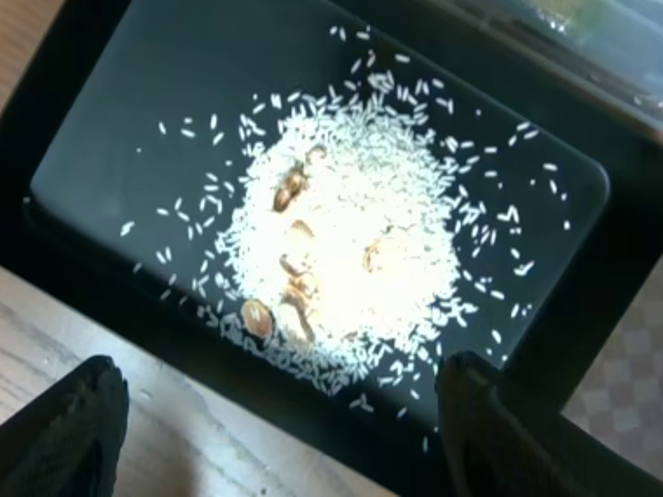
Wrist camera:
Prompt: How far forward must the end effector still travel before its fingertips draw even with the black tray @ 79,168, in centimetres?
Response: Roughly 18.0 cm.

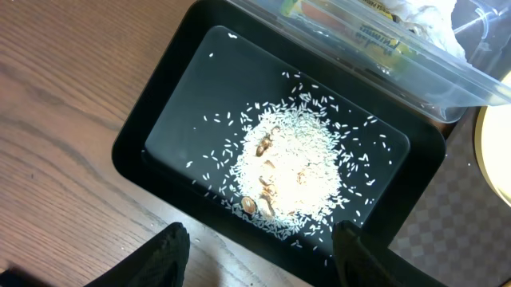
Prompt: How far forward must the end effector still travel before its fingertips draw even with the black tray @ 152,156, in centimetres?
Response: Roughly 17.2 cm.

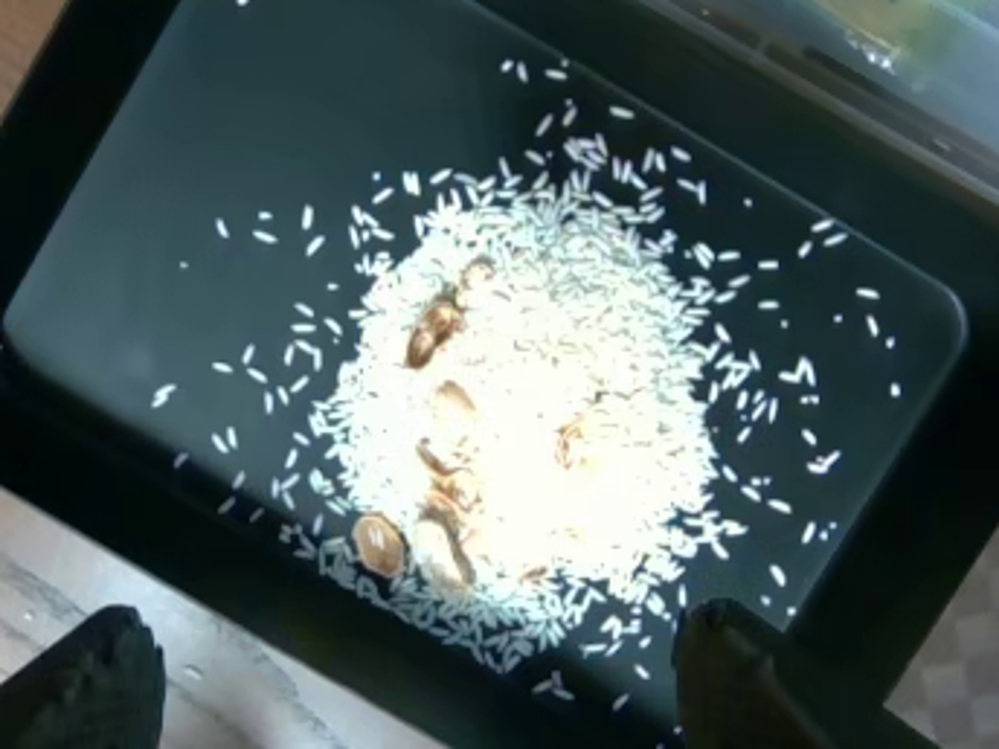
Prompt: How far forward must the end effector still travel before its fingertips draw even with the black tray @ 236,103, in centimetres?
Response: Roughly 20.1 cm.

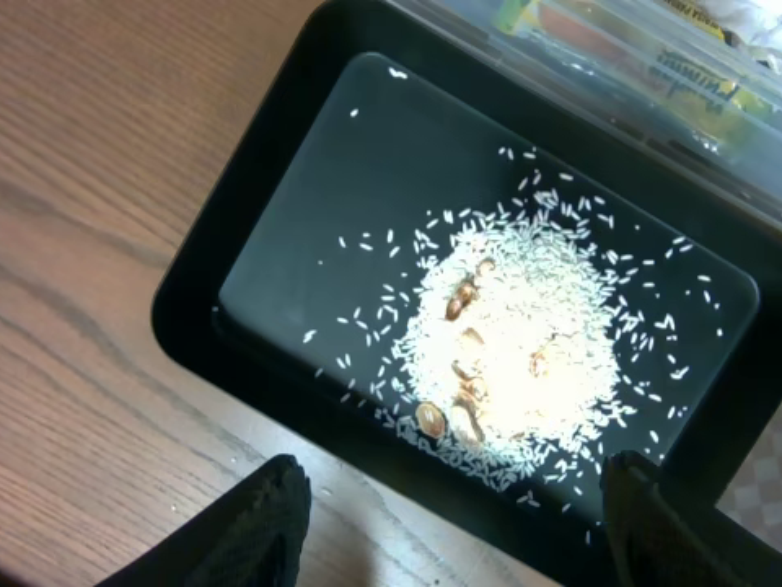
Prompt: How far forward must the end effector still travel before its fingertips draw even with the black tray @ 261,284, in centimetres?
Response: Roughly 17.9 cm.

